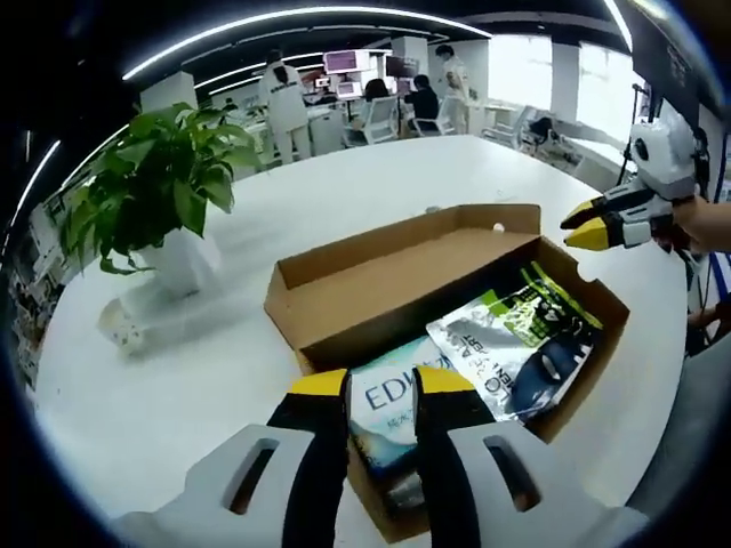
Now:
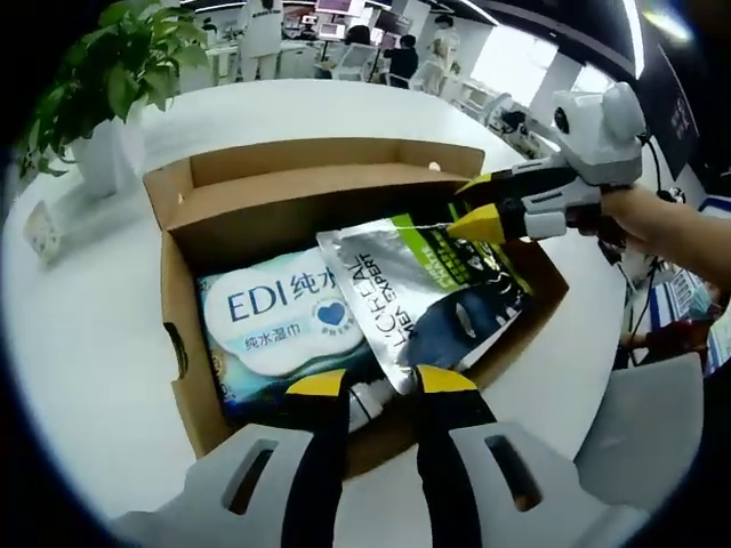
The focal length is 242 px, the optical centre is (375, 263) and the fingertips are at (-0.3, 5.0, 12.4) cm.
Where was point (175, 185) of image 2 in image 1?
[281, 299]
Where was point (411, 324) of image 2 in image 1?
[512, 382]
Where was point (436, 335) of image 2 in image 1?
[531, 385]
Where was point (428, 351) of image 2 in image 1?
[526, 398]
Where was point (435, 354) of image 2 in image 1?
[532, 400]
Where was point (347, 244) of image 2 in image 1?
[452, 329]
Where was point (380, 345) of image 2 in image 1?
[492, 402]
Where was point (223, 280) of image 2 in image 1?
[353, 377]
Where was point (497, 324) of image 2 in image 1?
[575, 363]
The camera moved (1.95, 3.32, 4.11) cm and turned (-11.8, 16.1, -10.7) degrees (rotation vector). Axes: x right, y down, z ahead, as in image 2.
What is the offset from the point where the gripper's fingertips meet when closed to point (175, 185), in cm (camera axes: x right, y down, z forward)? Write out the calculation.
Match in image 1: (281, 299)
Lens distortion: too large to triangulate
Depth ≈ 14.4 cm
Right of the camera ≈ -16.9 cm
Down from the camera ≈ -6.6 cm
From the fingertips = (right, down, depth) - fingertips = (-16.9, -6.6, 14.4) - (-0.3, 5.0, 12.4) = (-16.6, -11.6, 2.0) cm
If I closed now, would that point be between the fingertips? no
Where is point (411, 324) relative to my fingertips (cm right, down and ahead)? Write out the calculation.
Match in image 1: (512, 382)
Lens distortion: too large to triangulate
Depth ≈ 13.9 cm
Right of the camera ≈ 2.2 cm
Down from the camera ≈ 3.6 cm
From the fingertips = (right, down, depth) - fingertips = (2.2, 3.6, 13.9) - (-0.3, 5.0, 12.4) = (2.5, -1.4, 1.5) cm
If I closed now, would that point be between the fingertips? maybe
